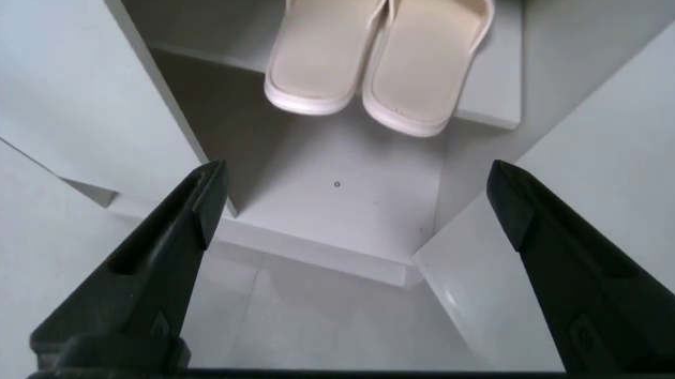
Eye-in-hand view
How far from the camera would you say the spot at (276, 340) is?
Depth: 19 inches.

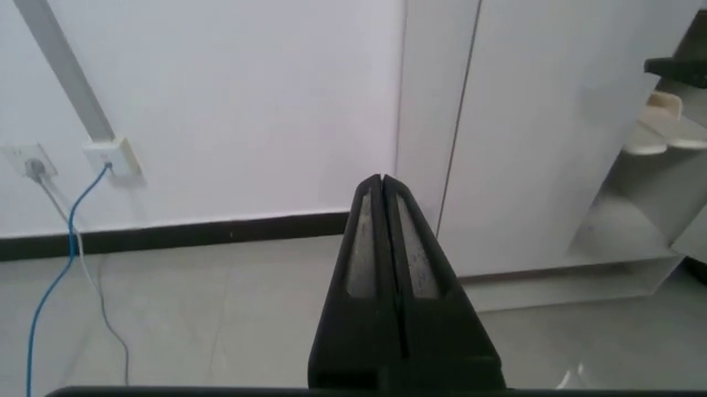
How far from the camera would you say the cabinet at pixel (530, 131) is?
Depth: 16 inches.

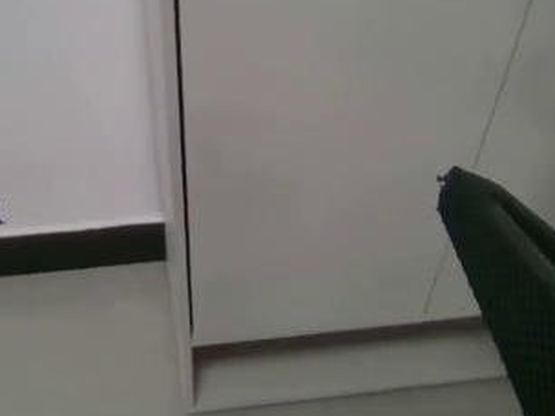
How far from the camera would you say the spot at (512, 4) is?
Depth: 16 inches.

